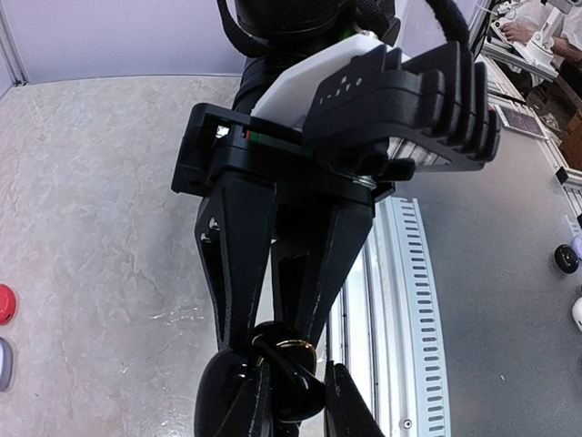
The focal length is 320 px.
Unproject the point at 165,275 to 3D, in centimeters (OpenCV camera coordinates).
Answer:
(-13.4, 6.0, 32.2)

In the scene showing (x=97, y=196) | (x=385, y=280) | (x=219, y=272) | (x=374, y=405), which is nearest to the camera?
(x=219, y=272)

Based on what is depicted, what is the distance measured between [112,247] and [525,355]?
1.687 feet

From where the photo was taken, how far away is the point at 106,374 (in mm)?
254

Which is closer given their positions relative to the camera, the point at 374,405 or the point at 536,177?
the point at 374,405

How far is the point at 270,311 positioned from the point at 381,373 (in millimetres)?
129

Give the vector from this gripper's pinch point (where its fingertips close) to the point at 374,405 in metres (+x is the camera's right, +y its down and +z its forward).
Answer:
(0.078, 0.129, 0.173)

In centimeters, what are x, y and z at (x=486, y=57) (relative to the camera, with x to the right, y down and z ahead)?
(61.1, -50.4, 79.1)

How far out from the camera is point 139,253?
1.088ft

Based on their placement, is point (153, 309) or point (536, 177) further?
point (536, 177)

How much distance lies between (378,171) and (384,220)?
31.0 cm

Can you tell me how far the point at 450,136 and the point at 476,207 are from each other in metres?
0.432

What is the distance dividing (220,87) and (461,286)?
1.578 ft

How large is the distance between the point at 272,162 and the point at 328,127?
43 mm

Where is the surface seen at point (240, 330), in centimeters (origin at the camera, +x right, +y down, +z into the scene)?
(-1.8, 4.0, 10.9)

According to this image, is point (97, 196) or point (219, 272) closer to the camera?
point (219, 272)

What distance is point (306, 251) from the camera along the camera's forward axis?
13.5 centimetres

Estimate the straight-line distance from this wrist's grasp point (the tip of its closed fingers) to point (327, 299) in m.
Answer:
0.038

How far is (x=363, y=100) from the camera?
6.5 cm

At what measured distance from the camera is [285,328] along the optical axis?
108 millimetres

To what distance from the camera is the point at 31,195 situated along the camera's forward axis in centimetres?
35.5

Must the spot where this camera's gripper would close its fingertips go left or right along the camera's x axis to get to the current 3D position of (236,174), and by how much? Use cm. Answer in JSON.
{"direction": "left", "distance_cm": 2.1}

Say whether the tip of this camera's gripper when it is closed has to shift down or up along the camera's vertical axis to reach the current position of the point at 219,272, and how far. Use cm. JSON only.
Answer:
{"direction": "up", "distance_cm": 2.8}

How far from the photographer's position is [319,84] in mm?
92

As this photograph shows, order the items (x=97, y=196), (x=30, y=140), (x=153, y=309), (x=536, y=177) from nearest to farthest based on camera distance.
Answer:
(x=153, y=309)
(x=97, y=196)
(x=30, y=140)
(x=536, y=177)

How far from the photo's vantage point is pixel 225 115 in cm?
11.7

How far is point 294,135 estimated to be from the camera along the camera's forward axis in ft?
0.410
